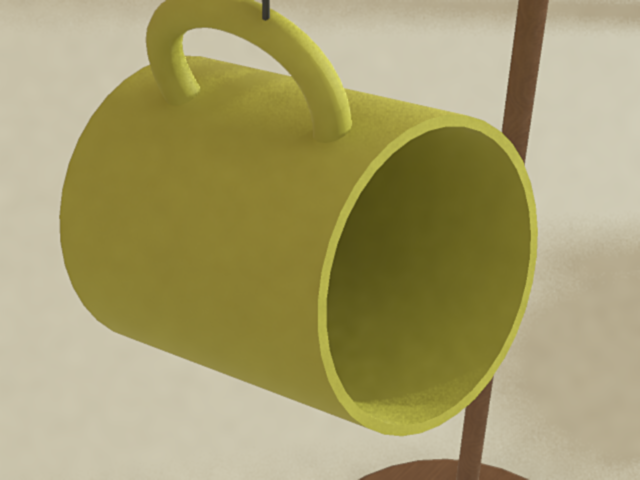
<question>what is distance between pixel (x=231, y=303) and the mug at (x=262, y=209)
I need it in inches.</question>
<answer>Around 1.0 in.</answer>
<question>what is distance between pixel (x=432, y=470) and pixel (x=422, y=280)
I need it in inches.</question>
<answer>Around 15.7 in.</answer>
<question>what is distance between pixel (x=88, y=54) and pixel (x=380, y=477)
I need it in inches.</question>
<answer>Around 13.3 in.</answer>
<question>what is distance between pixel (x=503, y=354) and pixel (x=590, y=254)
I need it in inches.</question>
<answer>Around 20.6 in.</answer>
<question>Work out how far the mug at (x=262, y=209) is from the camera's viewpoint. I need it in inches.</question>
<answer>I'd say 19.5 in.</answer>
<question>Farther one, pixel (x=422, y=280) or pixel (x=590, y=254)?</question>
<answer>I'd go with pixel (x=590, y=254).</answer>
